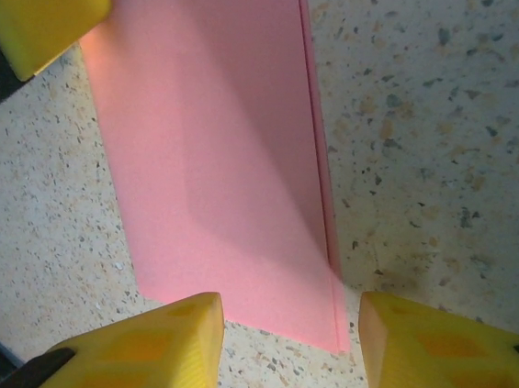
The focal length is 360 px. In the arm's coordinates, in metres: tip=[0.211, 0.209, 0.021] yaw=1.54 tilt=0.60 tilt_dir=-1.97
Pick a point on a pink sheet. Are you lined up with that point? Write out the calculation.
Pink sheet: at (203, 82)
Going straight down, the gripper lands at: (315, 286)
Offset right in the picture ≈ -0.038 m
Offset up in the picture ≈ 0.058 m
Picture right, in the arm's axes = (cos(yaw), sin(yaw)) = (cos(1.54), sin(1.54)) = (0.031, 1.000)
Picture up, in the arm's axes = (-sin(yaw), cos(yaw)) = (-1.000, 0.031)
Move = offset right * picture right + offset up * picture up = -0.038 * (0.031, 1.000) + 0.058 * (-1.000, 0.031) = (-0.059, -0.036) m
Goal = tip + move = (0.211, 0.209) + (-0.059, -0.036) = (0.152, 0.173) m
Distance to move = sqrt((-0.059)^2 + (-0.036)^2) = 0.069 m
Lined up (within 0.02 m)? 0.069 >= 0.02, so no
